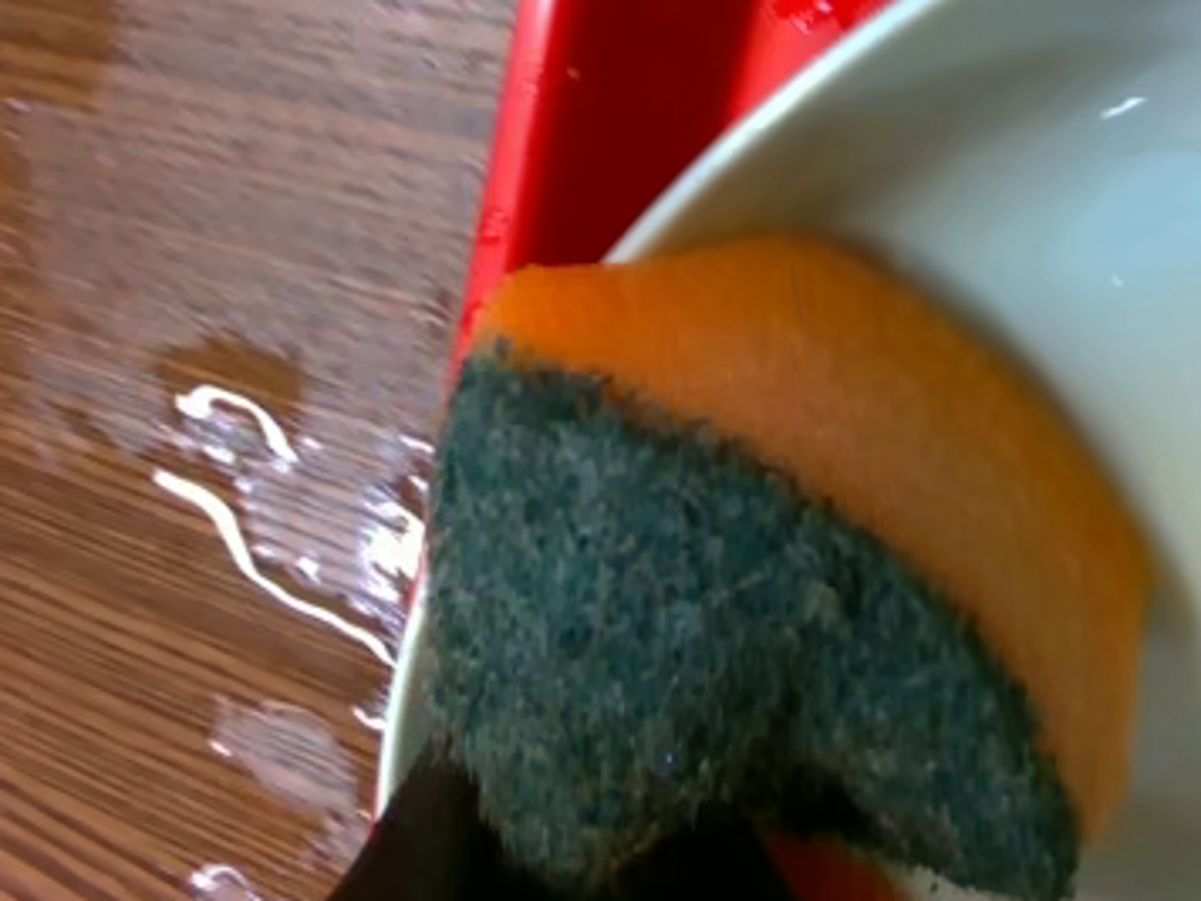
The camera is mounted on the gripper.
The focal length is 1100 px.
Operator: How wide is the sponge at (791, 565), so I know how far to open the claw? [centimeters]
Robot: ~4.2 cm.
